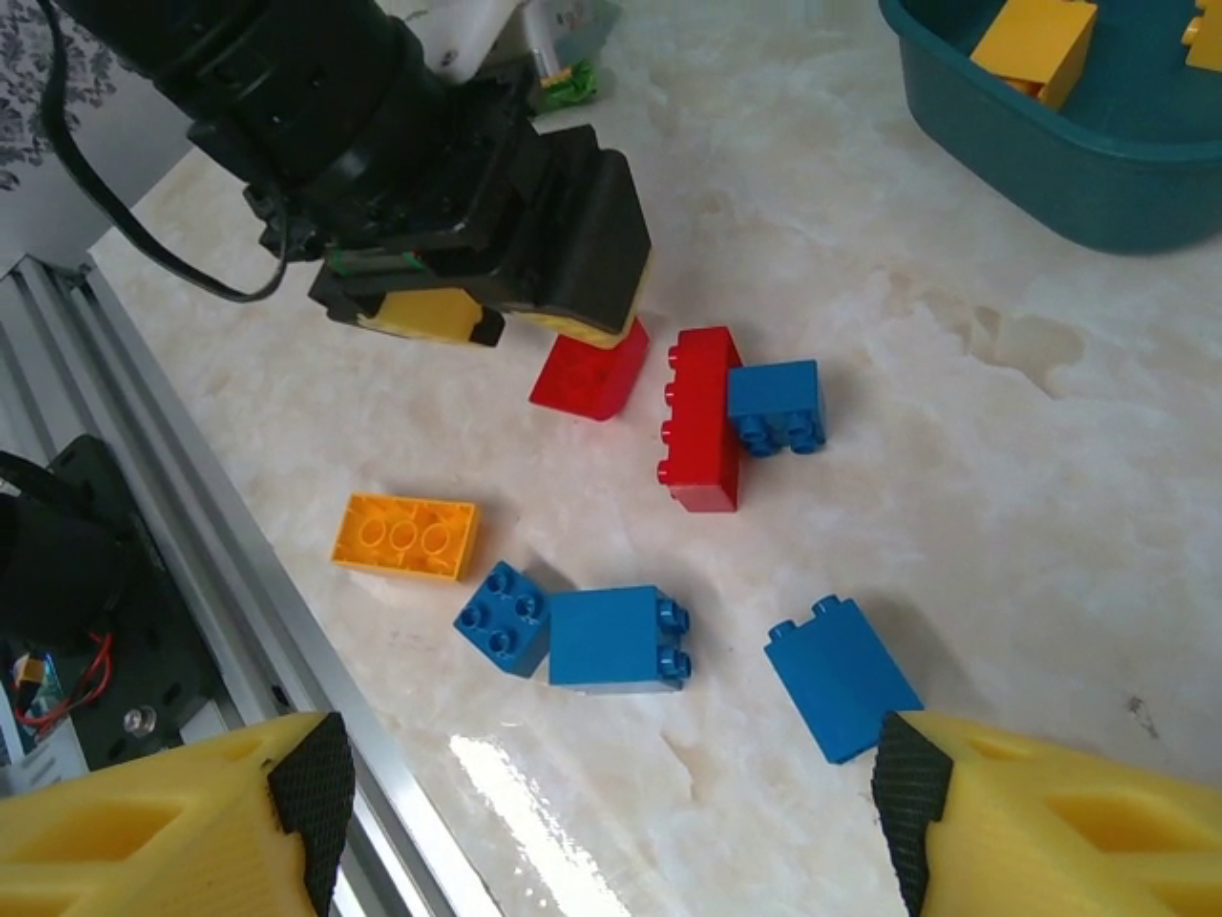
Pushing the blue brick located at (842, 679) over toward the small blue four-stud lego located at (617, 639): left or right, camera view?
left
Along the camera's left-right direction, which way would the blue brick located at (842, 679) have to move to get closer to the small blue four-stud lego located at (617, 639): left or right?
left
